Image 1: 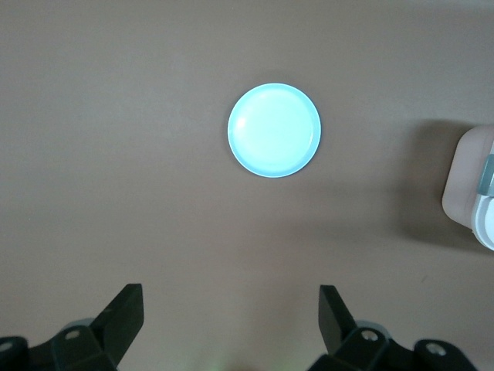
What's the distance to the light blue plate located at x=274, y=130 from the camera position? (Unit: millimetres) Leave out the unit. 609
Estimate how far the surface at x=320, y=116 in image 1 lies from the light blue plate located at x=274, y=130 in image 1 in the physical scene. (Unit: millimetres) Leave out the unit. 98
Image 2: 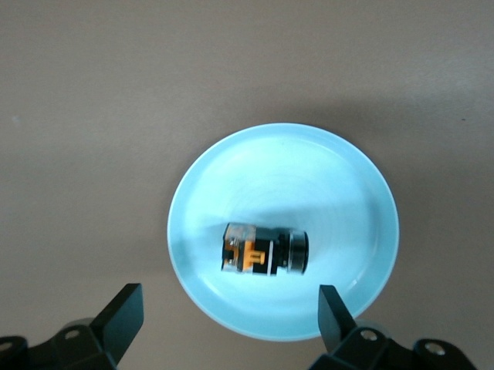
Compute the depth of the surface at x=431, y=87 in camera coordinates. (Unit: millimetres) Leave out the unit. 229
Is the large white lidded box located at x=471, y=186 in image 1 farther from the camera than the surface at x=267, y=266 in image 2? yes
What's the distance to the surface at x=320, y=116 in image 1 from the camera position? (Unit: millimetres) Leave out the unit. 609
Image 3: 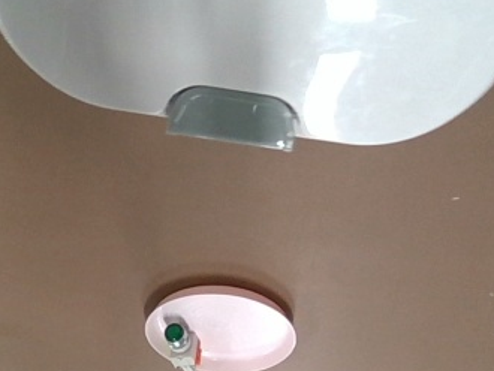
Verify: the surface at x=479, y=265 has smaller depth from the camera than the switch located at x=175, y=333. yes
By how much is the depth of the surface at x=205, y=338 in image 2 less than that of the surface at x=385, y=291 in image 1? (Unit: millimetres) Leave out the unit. 371
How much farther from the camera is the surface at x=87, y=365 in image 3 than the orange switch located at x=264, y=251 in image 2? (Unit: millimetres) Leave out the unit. 571
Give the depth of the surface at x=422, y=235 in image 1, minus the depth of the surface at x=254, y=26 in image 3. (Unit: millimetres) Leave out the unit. 380
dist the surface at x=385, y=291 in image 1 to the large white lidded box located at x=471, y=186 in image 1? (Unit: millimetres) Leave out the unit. 284
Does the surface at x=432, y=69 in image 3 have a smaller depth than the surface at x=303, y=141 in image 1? yes
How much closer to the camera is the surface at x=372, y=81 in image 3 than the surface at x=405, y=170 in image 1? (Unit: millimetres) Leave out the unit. 344
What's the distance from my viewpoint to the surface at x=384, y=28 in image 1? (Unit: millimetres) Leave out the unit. 578
